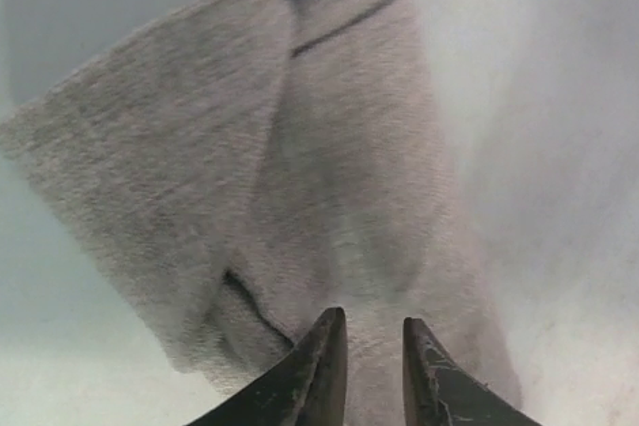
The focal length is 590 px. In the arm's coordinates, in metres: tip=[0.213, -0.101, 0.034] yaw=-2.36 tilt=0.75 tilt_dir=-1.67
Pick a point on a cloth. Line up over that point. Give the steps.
Cloth: pixel (231, 155)
Going straight down, the gripper lands at: (328, 297)
Error right in the picture ≈ -0.024 m
Error up in the picture ≈ 0.045 m
Picture right, in the arm's axes = (cos(yaw), sin(yaw)) = (cos(-2.36), sin(-2.36)) = (-0.710, -0.704)
Picture up, in the arm's axes = (-sin(yaw), cos(yaw)) = (0.704, -0.710)
Move = error right * picture right + error up * picture up = -0.024 * (-0.710, -0.704) + 0.045 * (0.704, -0.710) = (0.049, -0.015) m
Target = tip + move = (0.213, -0.101) + (0.049, -0.015) = (0.262, -0.116) m
Length of the move = sqrt(0.049^2 + (-0.015)^2) = 0.051 m
Already lined up (within 0.02 m)? 0.051 >= 0.02, so no
